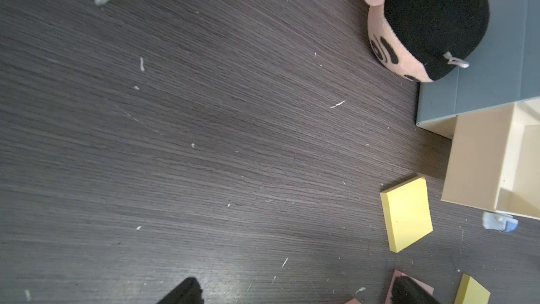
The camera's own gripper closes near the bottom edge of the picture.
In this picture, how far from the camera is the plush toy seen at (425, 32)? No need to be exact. About 185 millimetres.
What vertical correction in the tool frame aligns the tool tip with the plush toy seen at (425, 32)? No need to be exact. Approximately 111 millimetres up.
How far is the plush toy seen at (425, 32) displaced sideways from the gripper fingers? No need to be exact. Close to 120 millimetres right.
